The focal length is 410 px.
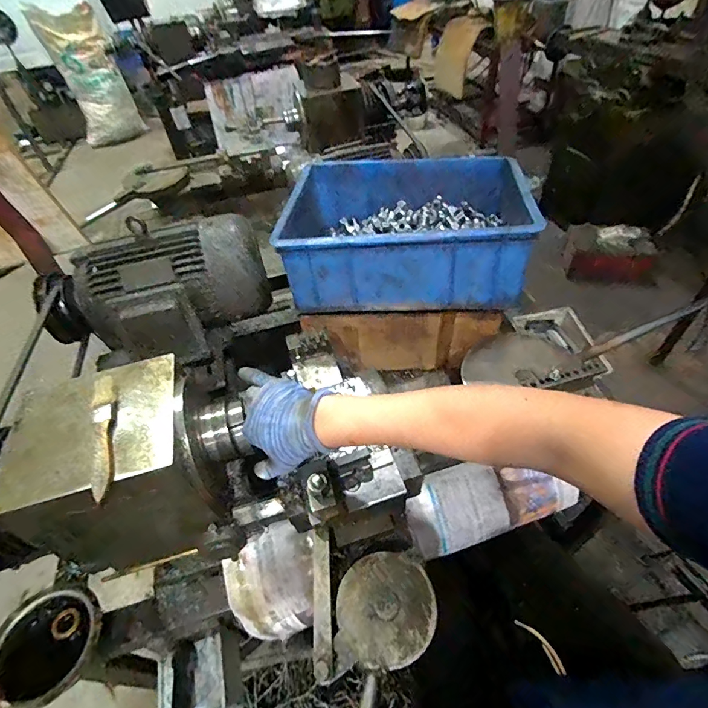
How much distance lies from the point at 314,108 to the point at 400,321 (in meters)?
0.802

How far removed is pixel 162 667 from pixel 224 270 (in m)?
0.592

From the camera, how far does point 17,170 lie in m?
0.713

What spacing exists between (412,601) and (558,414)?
248mm

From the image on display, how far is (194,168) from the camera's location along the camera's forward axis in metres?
1.275

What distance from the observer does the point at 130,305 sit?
0.628 metres

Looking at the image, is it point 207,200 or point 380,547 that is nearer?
point 380,547

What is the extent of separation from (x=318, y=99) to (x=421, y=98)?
361 millimetres

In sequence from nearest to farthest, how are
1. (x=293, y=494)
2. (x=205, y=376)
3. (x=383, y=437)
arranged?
(x=383, y=437), (x=293, y=494), (x=205, y=376)

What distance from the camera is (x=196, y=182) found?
4.195ft

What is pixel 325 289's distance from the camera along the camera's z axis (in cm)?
68.1

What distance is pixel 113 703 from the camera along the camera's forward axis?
43.76 inches

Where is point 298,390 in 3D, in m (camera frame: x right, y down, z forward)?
(-0.061, 0.040, 0.445)

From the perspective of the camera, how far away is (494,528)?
622mm

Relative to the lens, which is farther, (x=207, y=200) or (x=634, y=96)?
(x=634, y=96)

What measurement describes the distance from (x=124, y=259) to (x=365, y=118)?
0.905 meters

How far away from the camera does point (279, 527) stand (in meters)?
0.609

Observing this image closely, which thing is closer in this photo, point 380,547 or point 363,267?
point 380,547

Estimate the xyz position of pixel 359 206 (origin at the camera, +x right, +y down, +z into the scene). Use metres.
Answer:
(0.012, -0.311, 0.861)

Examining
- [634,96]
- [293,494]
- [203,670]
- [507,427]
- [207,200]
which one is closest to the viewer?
[507,427]

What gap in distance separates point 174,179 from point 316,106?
1.585ft

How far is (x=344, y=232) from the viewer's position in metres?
0.835

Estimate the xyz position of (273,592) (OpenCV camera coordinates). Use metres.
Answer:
(-0.114, 0.340, 0.585)
